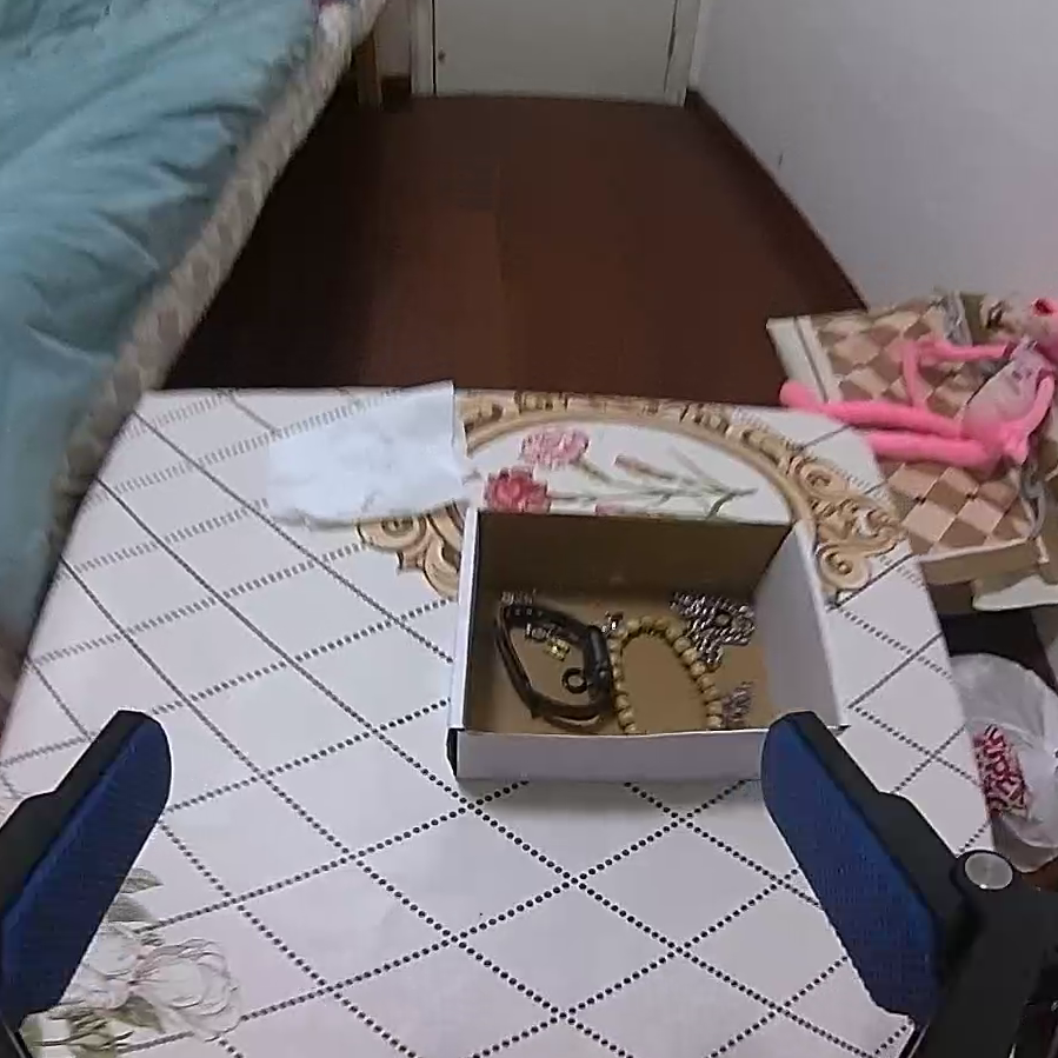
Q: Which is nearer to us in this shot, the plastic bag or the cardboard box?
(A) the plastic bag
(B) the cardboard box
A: B
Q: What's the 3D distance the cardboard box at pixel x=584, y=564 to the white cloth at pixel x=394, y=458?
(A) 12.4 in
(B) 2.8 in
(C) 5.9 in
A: C
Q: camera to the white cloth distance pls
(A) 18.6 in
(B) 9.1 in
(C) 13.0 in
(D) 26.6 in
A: A
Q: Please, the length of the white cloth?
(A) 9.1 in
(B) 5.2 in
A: B
